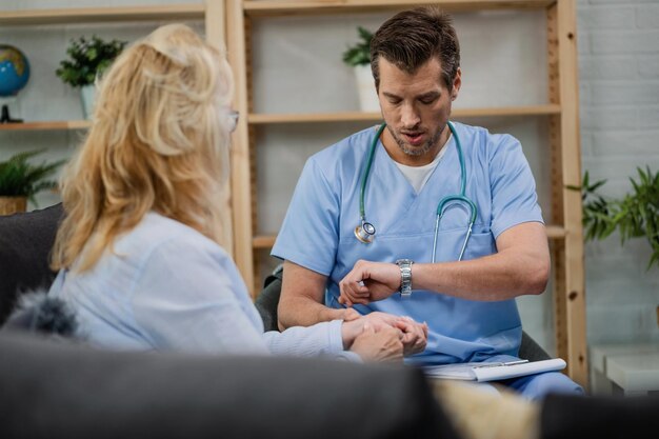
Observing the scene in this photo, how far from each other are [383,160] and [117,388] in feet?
4.79

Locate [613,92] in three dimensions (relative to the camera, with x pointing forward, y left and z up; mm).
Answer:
(3387, -1062, 477)

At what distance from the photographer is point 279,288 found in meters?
2.09

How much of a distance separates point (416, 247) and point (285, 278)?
29 centimetres

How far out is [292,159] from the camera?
3439mm

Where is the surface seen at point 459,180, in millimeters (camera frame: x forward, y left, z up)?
(1986, -286, 86)

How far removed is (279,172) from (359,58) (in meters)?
0.56

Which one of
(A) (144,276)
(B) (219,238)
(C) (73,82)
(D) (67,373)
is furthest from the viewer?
(C) (73,82)

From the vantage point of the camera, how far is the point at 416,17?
6.52ft

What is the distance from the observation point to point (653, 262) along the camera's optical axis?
3312 mm

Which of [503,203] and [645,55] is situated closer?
[503,203]

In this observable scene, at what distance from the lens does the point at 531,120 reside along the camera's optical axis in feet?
11.2

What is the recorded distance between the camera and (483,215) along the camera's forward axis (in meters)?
1.96

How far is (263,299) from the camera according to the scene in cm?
201

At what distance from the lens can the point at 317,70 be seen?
3.42 metres

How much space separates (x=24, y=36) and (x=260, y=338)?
273cm

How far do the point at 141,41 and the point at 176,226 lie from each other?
25cm

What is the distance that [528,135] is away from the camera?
342 centimetres

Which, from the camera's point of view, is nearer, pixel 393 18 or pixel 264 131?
pixel 393 18

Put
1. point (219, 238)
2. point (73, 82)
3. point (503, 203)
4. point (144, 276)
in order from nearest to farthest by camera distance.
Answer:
point (144, 276), point (219, 238), point (503, 203), point (73, 82)

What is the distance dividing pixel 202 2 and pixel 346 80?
0.62m

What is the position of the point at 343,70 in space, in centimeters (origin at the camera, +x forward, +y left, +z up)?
(341, -5, 56)

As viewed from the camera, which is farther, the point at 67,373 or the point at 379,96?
the point at 379,96
